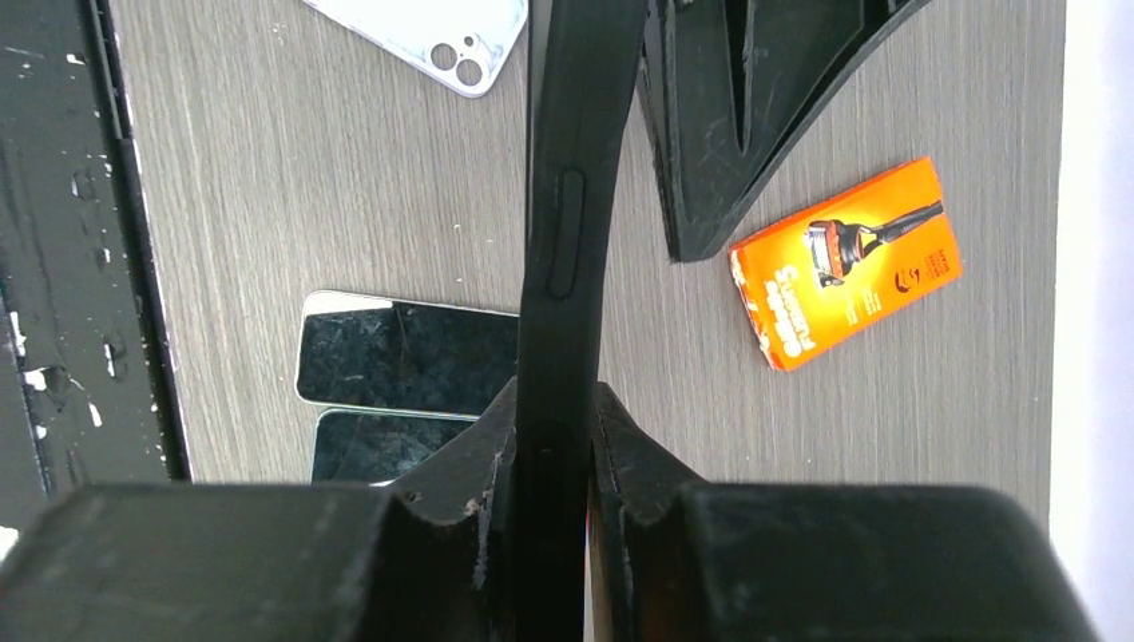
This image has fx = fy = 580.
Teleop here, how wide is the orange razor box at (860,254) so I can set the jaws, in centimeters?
10.1 centimeters
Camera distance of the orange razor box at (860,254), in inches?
17.1 inches
